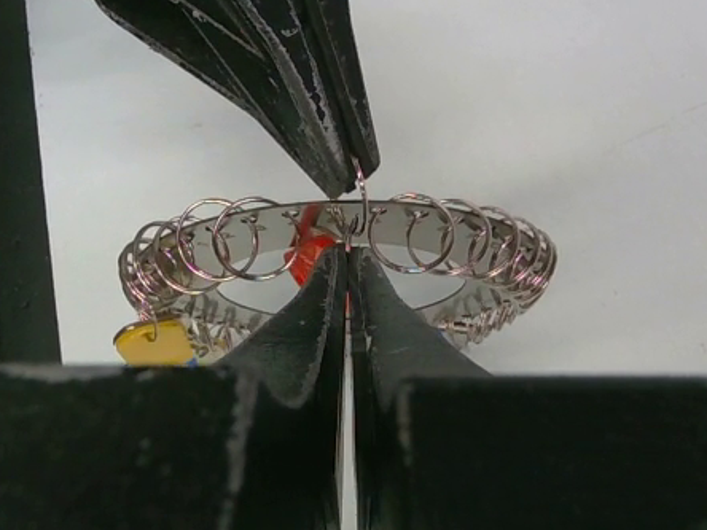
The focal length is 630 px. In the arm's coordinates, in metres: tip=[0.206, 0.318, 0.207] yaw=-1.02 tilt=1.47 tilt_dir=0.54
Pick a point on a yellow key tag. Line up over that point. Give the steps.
Yellow key tag: pixel (174, 344)
Where the gripper would land: (321, 433)
Error right in the image ~ -0.047 m
Error up in the image ~ -0.006 m, ignoring height (the point only appears above the landing spot because of the viewpoint)
Image right, in the arm's axes = (cos(yaw), sin(yaw)) = (cos(-1.02), sin(-1.02)) = (0.523, -0.852)
Image up, in the arm's axes = (-sin(yaw), cos(yaw)) = (0.852, 0.523)
Move = error right * image right + error up * image up = -0.047 * (0.523, -0.852) + (-0.006) * (0.852, 0.523) = (-0.030, 0.037) m
New position = tip + move = (0.206, 0.318) + (-0.030, 0.037) = (0.176, 0.355) m
Length of the move = sqrt((-0.030)**2 + 0.037**2) = 0.048 m
Already lined up (within 0.02 m)? 0.048 >= 0.02, so no
